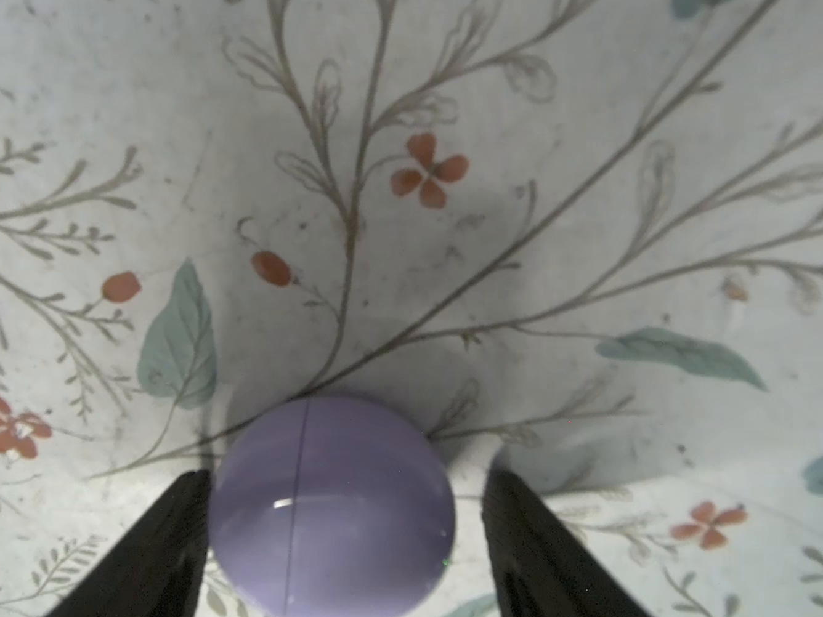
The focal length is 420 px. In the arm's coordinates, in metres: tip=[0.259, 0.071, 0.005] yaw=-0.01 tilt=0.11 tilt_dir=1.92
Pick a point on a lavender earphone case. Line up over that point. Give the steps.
Lavender earphone case: pixel (331, 509)
Where the gripper would land: (354, 494)
Gap right in the image ≈ -0.004 m
Gap up in the image ≈ 0.016 m (as if seen from straight overhead; perspective puts the point's pixel below the landing spot)
Image right, in the arm's axes = (cos(yaw), sin(yaw)) = (cos(-0.01), sin(-0.01)) = (1.000, -0.010)
Image up, in the arm's axes = (-sin(yaw), cos(yaw)) = (0.010, 1.000)
Move = gap right · image right + gap up · image up = -0.004 · (1.000, -0.010) + 0.016 · (0.010, 1.000) = (-0.004, 0.016) m
Goal = tip + move = (0.259, 0.071) + (-0.004, 0.016) = (0.255, 0.087) m
Distance to move = √((-0.004)² + 0.016²) = 0.016 m
Lined up before the move (within 0.02 m)? 0.016 < 0.02, so yes
